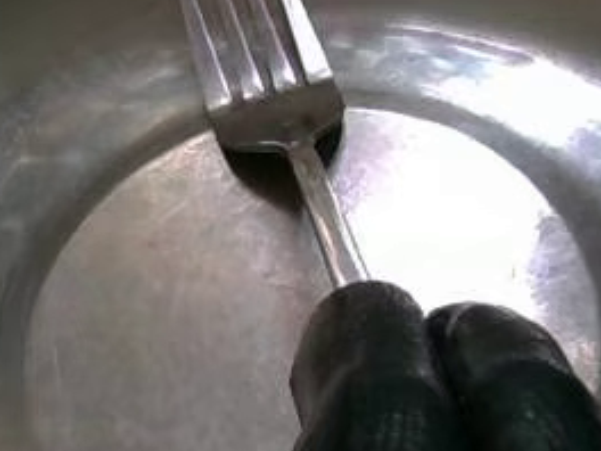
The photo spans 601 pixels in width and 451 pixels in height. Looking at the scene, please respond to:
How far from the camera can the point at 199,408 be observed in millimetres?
130

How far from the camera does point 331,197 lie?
144 mm

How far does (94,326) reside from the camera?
14.1 centimetres

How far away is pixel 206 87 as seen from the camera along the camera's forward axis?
0.154 meters

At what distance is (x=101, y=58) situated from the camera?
0.165m

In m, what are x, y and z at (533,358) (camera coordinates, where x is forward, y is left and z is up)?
(0.080, -0.021, -0.012)

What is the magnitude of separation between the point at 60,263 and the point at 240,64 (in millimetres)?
45

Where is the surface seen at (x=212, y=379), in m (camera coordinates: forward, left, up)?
(0.132, 0.013, -0.023)

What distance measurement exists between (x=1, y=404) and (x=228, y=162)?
0.177ft

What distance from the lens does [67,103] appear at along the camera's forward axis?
0.162 meters

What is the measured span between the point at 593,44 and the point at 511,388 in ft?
0.311

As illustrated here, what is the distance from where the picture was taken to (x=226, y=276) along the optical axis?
0.143m

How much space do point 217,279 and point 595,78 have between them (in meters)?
0.070

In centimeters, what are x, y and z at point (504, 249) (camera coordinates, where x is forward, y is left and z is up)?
(13.8, -3.1, -0.4)

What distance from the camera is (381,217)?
5.66 inches

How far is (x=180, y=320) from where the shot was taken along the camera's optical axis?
5.48 inches

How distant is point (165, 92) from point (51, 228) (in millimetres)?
32
